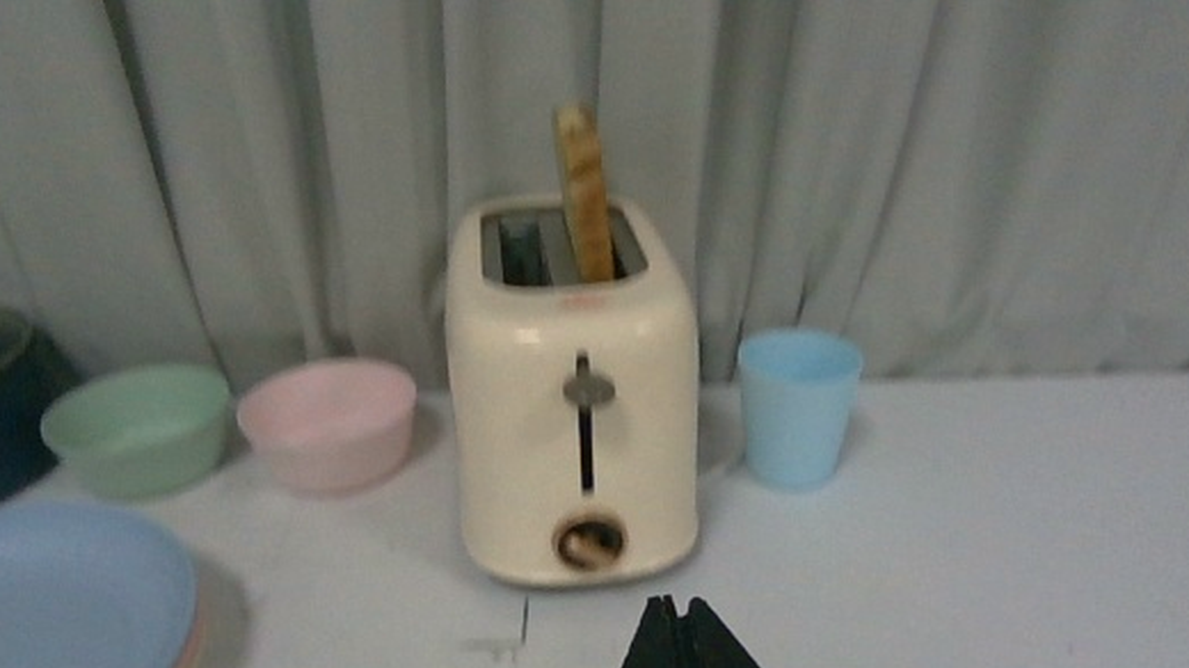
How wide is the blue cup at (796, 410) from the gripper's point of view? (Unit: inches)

2.6 in

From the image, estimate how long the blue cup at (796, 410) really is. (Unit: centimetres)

10.5 cm

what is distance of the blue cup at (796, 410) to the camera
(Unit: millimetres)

558 mm

